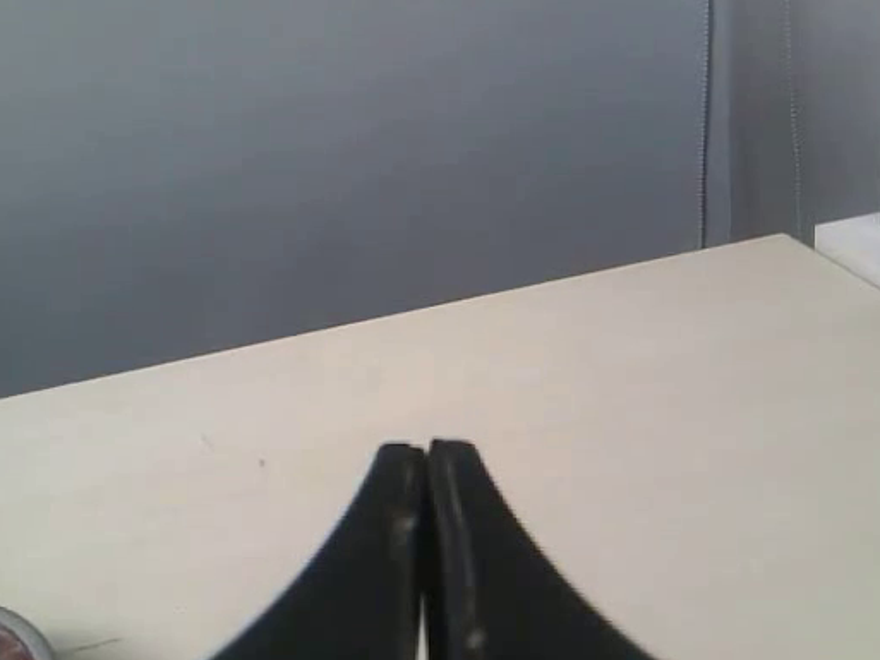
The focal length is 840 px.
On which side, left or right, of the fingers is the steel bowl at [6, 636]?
left
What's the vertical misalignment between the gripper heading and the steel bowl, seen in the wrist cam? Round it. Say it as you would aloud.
down by twenty-one centimetres
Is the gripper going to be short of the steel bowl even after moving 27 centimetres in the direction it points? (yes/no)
no
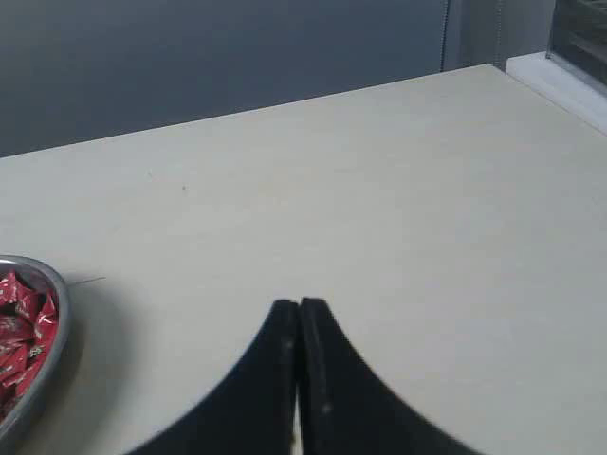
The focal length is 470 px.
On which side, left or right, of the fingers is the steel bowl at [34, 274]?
left
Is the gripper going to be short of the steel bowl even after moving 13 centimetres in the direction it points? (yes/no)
yes
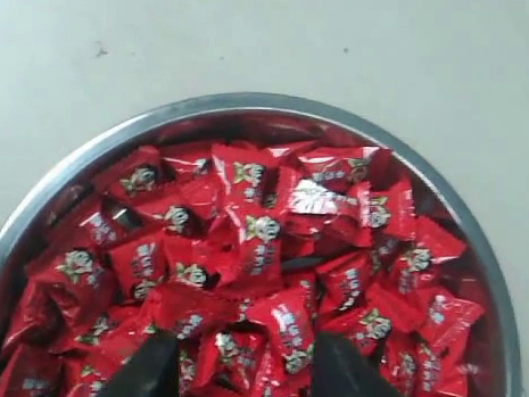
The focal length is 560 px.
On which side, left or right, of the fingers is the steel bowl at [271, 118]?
right
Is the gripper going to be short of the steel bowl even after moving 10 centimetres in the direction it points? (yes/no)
yes
